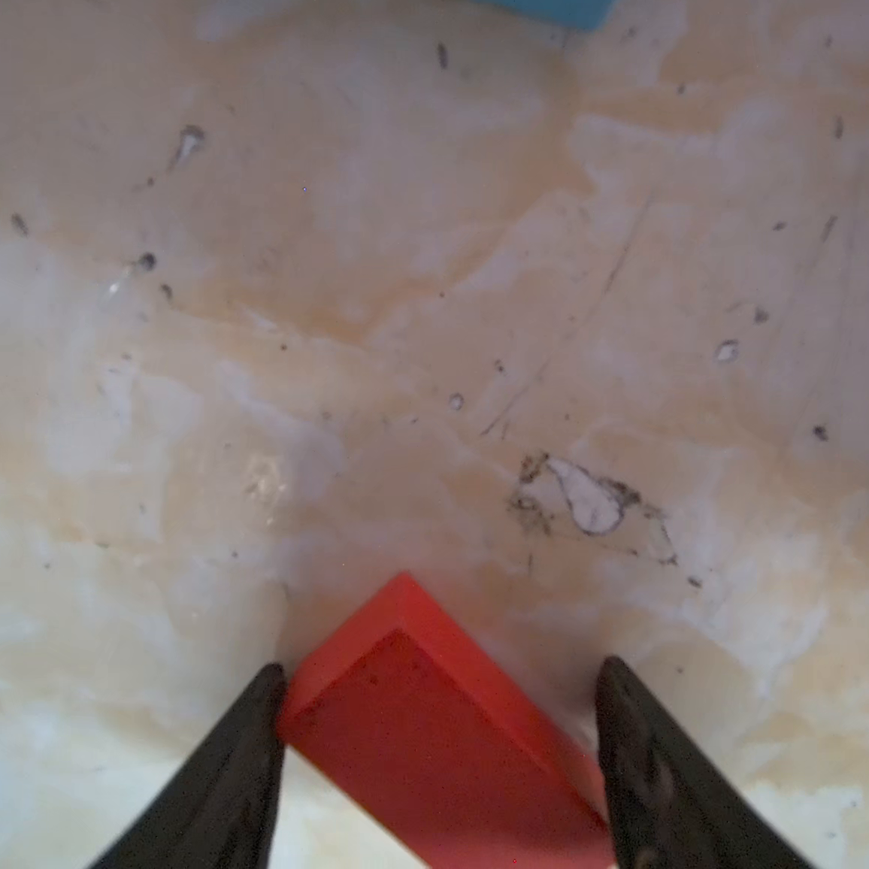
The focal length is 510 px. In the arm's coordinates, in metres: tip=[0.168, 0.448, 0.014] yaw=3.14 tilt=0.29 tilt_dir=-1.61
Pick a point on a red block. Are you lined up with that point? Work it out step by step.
Red block: pixel (404, 713)
Where the gripper would land: (437, 701)
Gap right in the picture: about -0.005 m
Gap up in the picture: about 0.007 m (measured in the arm's xy plane; from this camera angle, the point appears below the landing spot)
Picture right, in the arm's axes = (cos(yaw), sin(yaw)) = (cos(3.14), sin(3.14)) = (-1.000, 0.002)
Picture up, in the arm's axes = (-sin(yaw), cos(yaw)) = (-0.002, -1.000)
Move = gap right * picture right + gap up * picture up = -0.005 * (-1.000, 0.002) + 0.007 * (-0.002, -1.000) = (0.005, -0.007) m
Goal = tip + move = (0.168, 0.448) + (0.005, -0.007) = (0.173, 0.441) m
Distance to move = sqrt(0.005^2 + (-0.007)^2) = 0.009 m
Lined up (within 0.02 m)? 0.009 < 0.02, so yes
